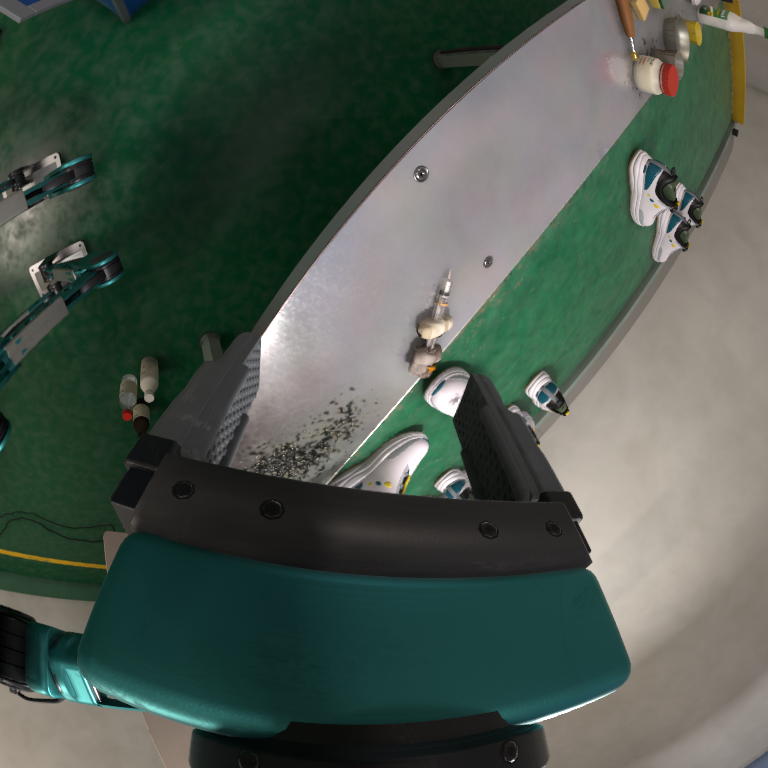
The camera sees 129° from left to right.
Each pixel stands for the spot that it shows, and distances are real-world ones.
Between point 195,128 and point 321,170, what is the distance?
421 millimetres

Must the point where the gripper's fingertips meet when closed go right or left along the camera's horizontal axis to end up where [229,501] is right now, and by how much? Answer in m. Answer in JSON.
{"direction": "left", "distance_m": 0.019}

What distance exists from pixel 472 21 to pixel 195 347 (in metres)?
1.596

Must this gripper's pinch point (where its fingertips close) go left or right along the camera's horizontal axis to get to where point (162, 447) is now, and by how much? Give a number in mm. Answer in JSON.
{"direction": "left", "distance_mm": 45}

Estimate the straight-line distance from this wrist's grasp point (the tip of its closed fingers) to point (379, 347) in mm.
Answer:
314

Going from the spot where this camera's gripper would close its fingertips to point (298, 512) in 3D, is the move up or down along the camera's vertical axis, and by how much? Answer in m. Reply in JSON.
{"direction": "down", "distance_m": 0.025}

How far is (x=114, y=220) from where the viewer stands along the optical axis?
2.206ft

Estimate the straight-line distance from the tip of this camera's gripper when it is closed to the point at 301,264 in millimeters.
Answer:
246

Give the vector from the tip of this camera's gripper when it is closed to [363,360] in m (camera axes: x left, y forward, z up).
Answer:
(0.019, 0.310, 0.030)

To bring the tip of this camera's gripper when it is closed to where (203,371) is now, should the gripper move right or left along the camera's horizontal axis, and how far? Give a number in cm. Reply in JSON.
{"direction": "left", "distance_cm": 5.2}

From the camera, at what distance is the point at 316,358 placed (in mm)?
418

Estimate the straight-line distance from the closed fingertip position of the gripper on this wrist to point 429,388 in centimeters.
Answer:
41.4

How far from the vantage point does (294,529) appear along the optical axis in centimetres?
5.5

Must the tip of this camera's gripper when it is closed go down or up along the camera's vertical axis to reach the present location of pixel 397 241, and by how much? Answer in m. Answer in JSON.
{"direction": "up", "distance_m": 0.161}

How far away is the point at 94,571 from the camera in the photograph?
144.5cm

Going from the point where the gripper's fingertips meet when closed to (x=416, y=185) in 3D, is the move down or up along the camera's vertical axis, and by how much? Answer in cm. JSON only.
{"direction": "up", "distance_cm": 21.6}

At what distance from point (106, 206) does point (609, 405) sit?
6.032 feet

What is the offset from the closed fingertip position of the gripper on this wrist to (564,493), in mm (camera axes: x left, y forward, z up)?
(-64, -63, -35)

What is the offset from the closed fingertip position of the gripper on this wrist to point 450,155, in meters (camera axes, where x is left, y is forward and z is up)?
(-0.084, 0.167, 0.256)

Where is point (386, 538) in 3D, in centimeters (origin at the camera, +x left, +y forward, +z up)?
(0.0, 5.8, -2.8)
